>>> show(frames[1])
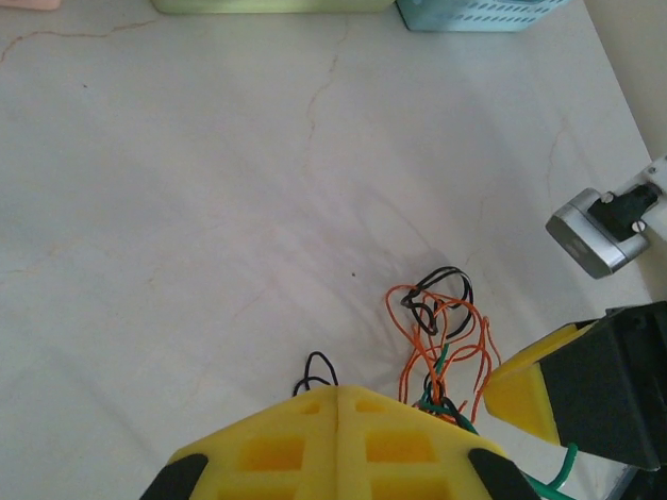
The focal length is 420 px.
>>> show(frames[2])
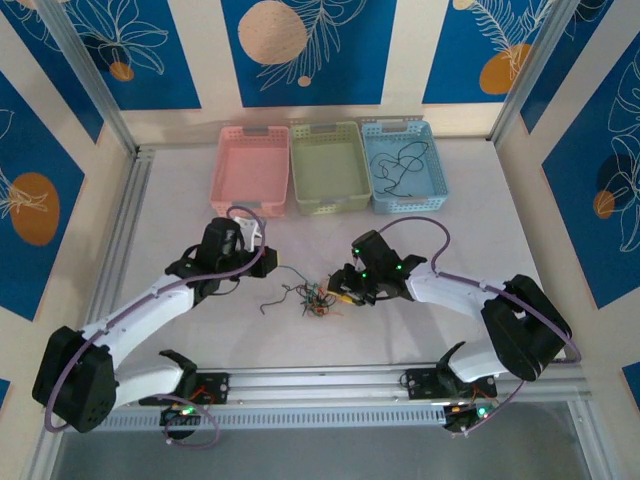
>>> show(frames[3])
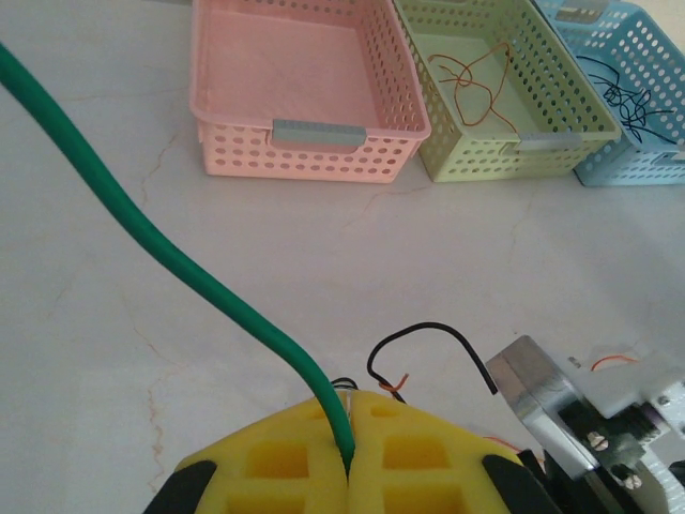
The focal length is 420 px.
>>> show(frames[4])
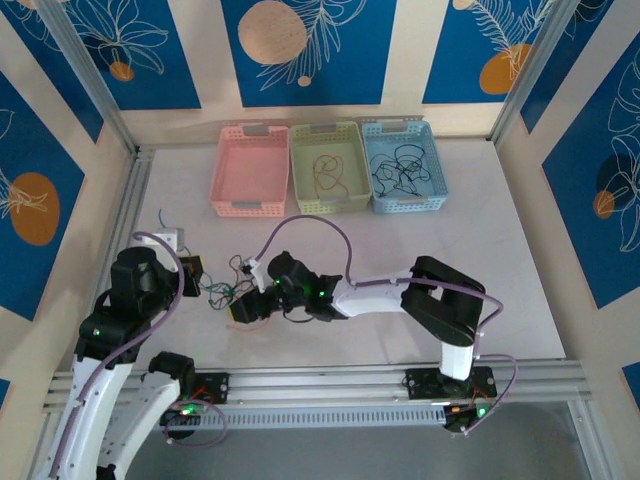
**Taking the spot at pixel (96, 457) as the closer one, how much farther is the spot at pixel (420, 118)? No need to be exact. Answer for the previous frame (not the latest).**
roughly 12 centimeters

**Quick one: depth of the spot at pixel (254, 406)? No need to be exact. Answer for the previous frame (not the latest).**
roughly 31 centimeters

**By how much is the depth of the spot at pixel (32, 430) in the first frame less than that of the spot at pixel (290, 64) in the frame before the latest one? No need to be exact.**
34 centimeters

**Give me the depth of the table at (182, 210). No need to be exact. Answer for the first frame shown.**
roughly 21 centimeters

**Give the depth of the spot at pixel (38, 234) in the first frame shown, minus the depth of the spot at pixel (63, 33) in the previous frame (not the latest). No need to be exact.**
-27 centimeters

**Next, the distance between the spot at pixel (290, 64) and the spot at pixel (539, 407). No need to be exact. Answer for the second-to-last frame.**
roughly 48 centimeters

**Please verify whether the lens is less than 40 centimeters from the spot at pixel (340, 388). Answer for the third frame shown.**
yes

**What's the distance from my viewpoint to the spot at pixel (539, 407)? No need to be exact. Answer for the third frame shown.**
roughly 13 centimeters

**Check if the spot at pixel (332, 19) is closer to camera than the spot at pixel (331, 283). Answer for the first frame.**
no

